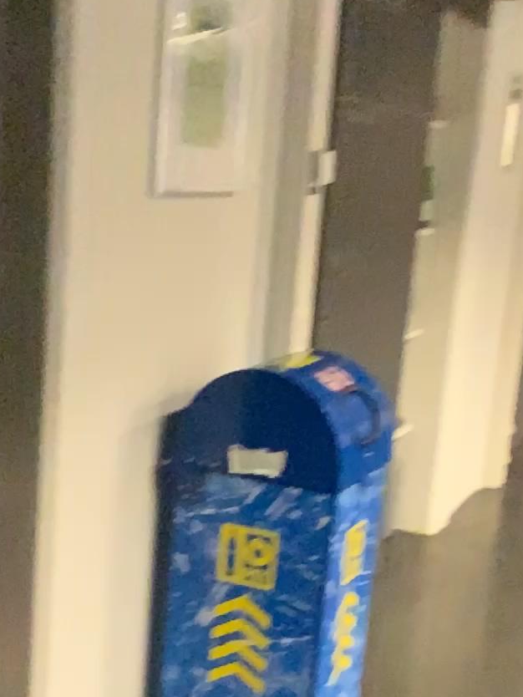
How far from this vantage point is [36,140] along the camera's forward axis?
240 cm

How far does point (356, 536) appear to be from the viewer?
3018 millimetres

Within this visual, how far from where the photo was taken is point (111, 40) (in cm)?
252

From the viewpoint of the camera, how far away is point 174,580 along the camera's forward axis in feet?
9.37

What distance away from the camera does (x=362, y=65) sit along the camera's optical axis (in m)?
4.16

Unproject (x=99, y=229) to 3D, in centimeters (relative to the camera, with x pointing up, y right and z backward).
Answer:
(23, -31, -258)

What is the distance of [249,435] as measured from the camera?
9.07 ft

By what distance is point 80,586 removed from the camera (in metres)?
2.72

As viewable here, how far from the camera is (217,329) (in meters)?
3.19

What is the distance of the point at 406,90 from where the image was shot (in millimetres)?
4468

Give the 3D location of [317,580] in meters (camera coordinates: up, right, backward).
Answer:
(-0.49, 0.12, -2.81)
